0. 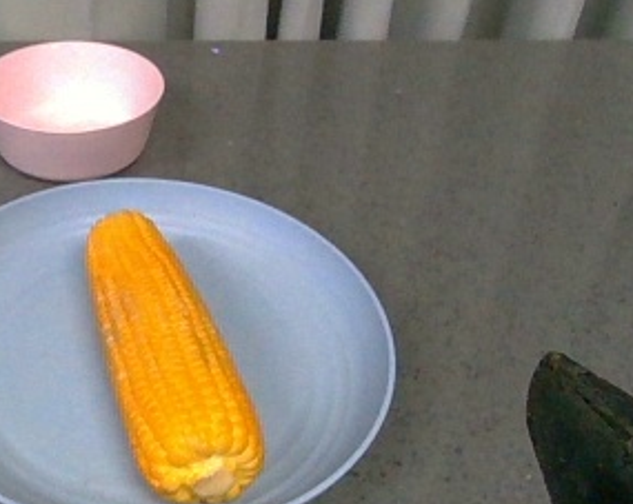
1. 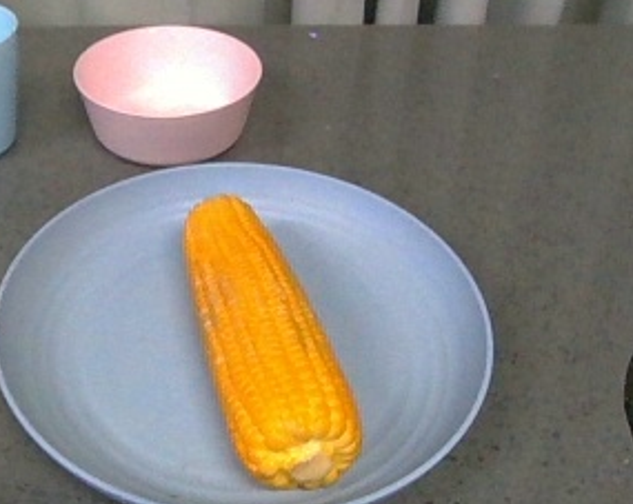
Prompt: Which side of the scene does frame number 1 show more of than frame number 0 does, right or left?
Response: Left.

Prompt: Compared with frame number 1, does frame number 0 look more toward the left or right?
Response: Right.

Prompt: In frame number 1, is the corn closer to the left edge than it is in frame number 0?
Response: No.

